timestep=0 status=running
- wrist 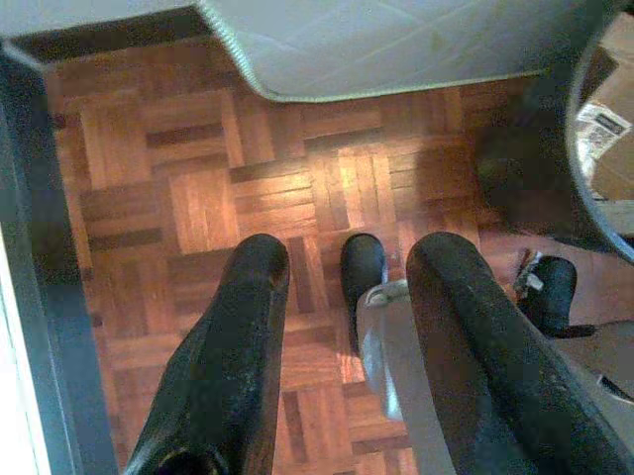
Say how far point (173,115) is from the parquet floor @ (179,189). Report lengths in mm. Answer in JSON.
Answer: {"answer_mm": 115}
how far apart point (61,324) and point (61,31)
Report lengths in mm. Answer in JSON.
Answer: {"answer_mm": 424}
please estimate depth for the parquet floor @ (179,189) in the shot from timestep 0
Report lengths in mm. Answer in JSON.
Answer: {"answer_mm": 635}
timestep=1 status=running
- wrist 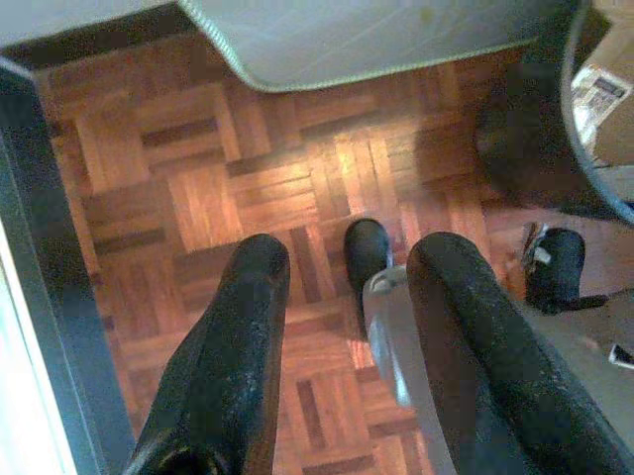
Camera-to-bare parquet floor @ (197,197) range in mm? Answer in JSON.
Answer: {"answer_mm": 635}
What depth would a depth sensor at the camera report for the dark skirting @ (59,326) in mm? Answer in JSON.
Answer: {"answer_mm": 588}
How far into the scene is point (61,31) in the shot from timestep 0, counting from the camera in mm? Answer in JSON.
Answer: {"answer_mm": 564}
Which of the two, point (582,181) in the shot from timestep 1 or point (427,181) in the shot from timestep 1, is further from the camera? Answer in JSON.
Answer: {"answer": "point (427,181) in the shot from timestep 1"}
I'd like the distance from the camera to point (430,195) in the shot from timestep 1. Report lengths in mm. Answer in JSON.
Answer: {"answer_mm": 620}
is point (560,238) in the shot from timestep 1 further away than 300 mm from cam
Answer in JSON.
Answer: {"answer": true}
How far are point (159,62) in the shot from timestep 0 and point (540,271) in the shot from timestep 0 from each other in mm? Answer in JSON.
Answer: {"answer_mm": 672}
